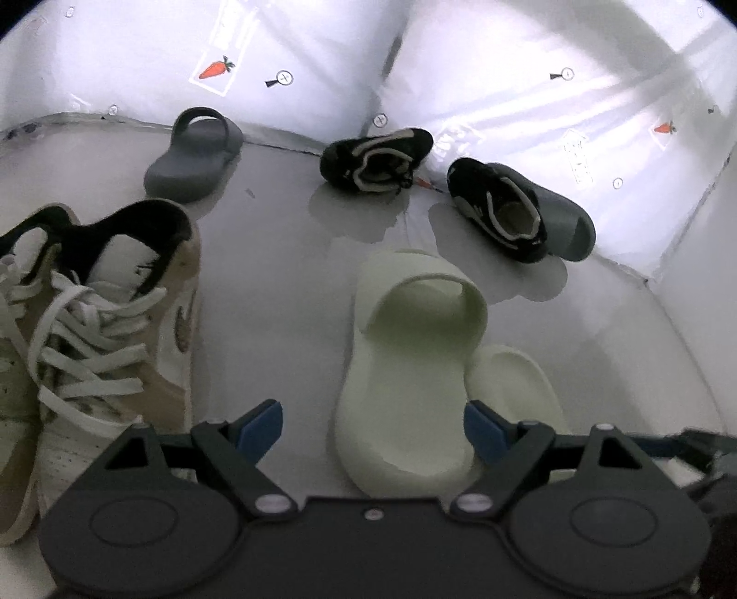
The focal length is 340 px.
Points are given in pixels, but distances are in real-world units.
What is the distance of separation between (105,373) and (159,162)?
0.343m

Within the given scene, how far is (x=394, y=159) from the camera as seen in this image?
0.462 m

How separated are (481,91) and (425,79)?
0.334 feet

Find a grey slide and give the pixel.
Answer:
[194, 157]

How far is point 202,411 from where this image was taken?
205 mm

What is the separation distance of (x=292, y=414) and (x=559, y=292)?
46.4 centimetres

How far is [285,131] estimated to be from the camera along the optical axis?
1.752ft

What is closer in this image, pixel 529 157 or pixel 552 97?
pixel 552 97

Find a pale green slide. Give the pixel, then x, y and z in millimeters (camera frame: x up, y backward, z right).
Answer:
(410, 369), at (-36, -254, 26)

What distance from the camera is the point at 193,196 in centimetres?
34.8

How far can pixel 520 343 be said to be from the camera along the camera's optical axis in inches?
14.56

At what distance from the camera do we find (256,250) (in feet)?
1.087

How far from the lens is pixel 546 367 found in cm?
35.7

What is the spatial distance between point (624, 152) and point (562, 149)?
0.167 metres

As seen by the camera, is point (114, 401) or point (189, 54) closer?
point (114, 401)

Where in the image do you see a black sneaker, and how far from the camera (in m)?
(378, 159), 0.457 m

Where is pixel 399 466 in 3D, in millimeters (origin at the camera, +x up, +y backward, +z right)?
(-90, -198, 14)

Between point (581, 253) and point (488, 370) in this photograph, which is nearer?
point (488, 370)

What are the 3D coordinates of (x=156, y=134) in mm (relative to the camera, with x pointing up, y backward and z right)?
(335, -458, -395)

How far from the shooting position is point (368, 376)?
0.240 metres
